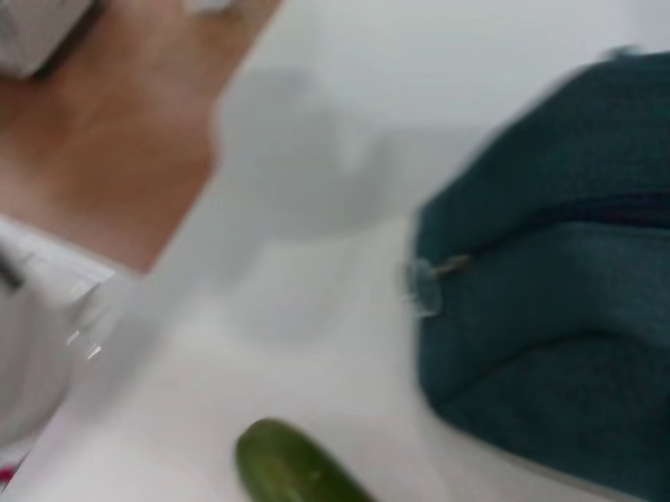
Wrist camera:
How far is point (99, 373) away from point (495, 36) in inches? Round it.
=> I get 15 inches.
Could you check which is nearer to the camera, point (495, 36) or point (99, 373)?
=> Point (99, 373), by the look of it.
What's the length of the vector from point (377, 141) to point (174, 400) in inches? Round it.
=> ~9 inches
What distance is point (174, 400) from the camera at in inches? Round it.
=> Approximately 13 inches.
depth from camera for point (540, 61)
Answer in inches. Round it.
=> Close to 20 inches.
Which is closer: point (377, 141), point (318, 342)?
=> It looks like point (318, 342) is nearer.
What is the depth value of point (130, 359) in inches? Round it.
=> It's about 14 inches away.
